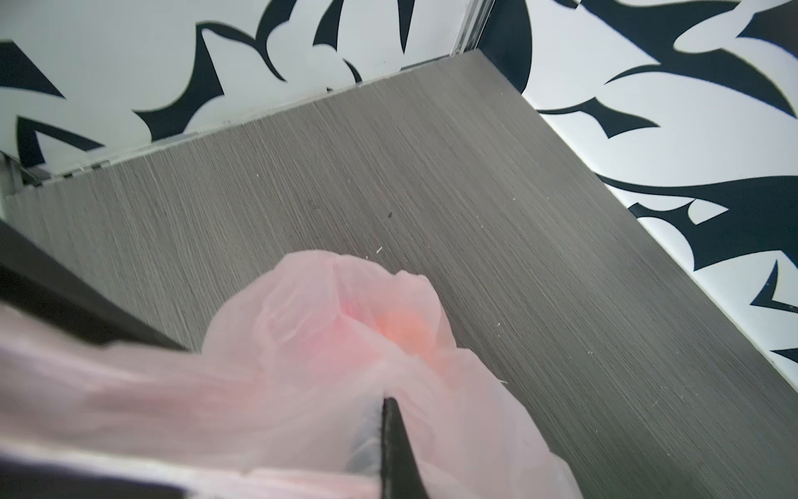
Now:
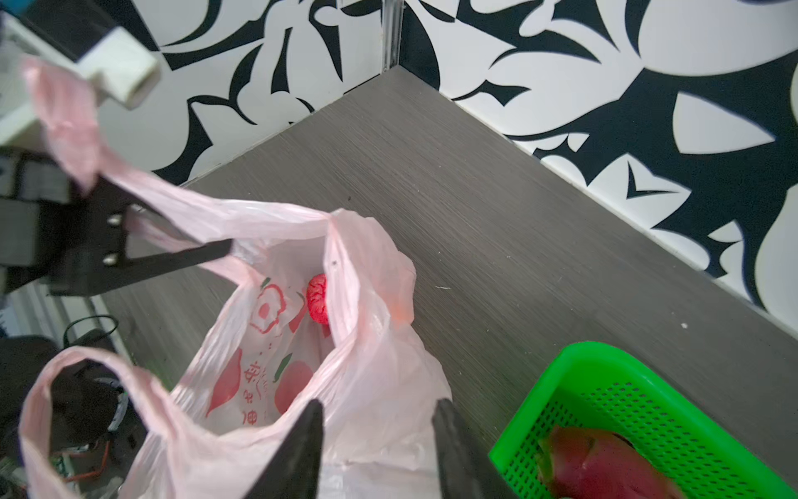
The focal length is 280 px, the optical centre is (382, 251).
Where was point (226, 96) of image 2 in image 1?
[252, 33]
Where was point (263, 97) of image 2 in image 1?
[301, 47]
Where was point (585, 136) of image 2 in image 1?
[720, 210]
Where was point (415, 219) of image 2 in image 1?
[472, 266]
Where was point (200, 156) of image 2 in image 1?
[203, 106]
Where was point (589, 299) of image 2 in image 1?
[692, 444]
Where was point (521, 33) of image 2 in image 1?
[677, 45]
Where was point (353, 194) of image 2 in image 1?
[396, 210]
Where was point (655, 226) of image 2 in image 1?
[780, 350]
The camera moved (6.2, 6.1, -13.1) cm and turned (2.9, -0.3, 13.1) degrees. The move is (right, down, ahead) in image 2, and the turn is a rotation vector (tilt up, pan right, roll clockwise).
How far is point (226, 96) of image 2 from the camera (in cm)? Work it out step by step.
In image 1: (252, 33)
Lens distortion: small, but non-square pixels can throw off triangulation
Depth by eye ≈ 52.0 cm
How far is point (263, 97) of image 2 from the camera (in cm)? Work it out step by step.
In image 1: (301, 47)
Lens distortion: small, but non-square pixels can throw off triangulation
Depth by eye ≈ 56.8 cm
